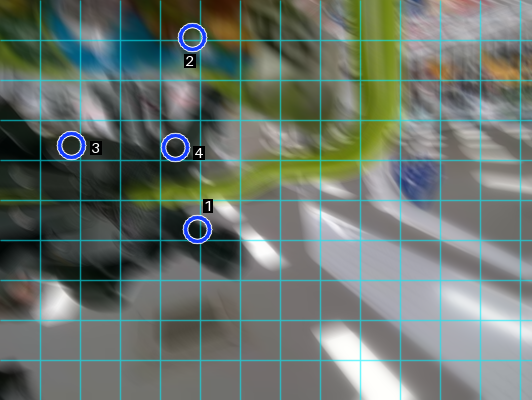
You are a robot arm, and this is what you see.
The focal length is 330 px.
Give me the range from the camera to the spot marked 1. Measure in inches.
about 13.1 inches
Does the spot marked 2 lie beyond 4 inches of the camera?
yes
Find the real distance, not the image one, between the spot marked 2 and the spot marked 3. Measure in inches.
about 3.2 inches
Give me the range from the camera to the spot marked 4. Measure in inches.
about 12.6 inches
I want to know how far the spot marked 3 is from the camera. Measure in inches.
about 5.6 inches
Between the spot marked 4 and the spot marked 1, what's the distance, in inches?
about 3.3 inches
